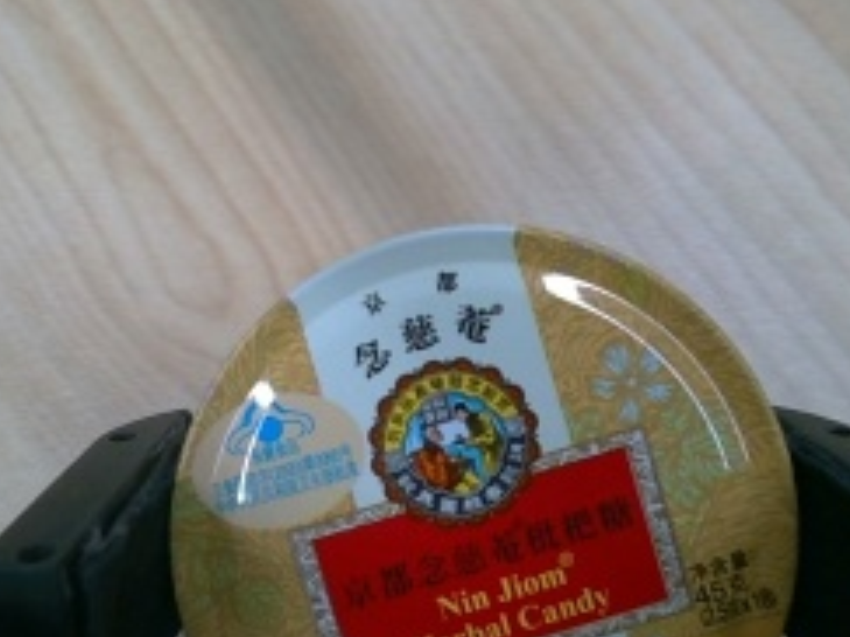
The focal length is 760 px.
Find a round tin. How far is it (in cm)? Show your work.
Pixel: (484, 502)
Opposite edges: (172, 527), (795, 517)
Span in the image = sqrt((795 - 172)**2 + (527 - 517)**2) = 623 px
Actual span ~ 6.5 cm
Depth = focal length * actual span / span in the image = 760 * 6.5 / 623 = 7.9 cm
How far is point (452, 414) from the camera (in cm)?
7.8
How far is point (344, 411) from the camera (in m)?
0.078
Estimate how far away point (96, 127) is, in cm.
11.6
